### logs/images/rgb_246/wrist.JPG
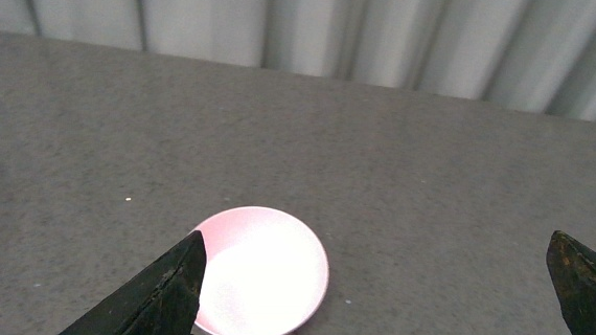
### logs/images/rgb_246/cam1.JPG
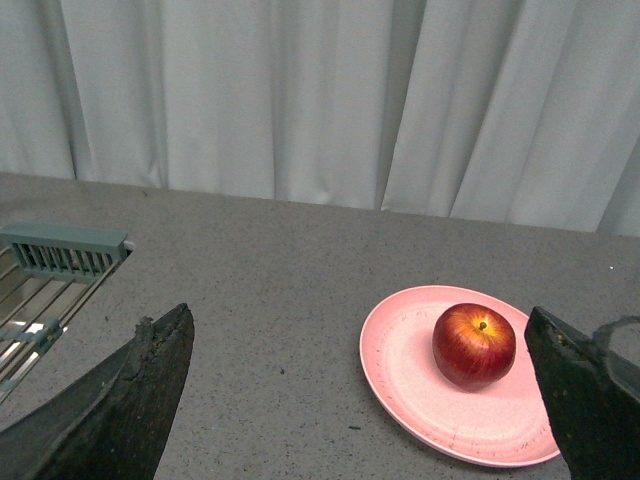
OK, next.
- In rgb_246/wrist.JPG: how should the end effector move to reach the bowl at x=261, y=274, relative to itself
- Left 7.6 cm, down 22.2 cm and forward 19.6 cm
